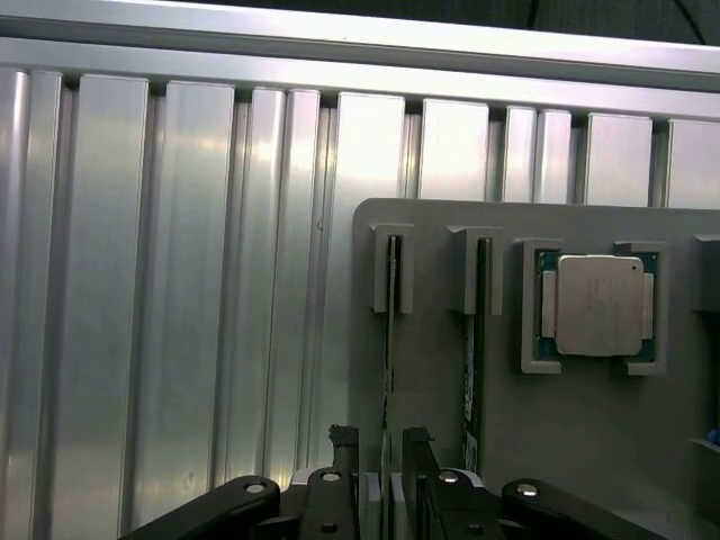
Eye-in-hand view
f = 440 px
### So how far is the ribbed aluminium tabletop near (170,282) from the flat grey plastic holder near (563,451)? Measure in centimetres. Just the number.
19.5

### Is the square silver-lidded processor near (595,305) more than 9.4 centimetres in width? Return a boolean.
False

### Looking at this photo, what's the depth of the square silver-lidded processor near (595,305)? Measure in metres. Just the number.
0.188

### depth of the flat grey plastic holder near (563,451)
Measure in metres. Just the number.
0.200

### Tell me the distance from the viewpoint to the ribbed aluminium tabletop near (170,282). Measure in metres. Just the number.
0.203

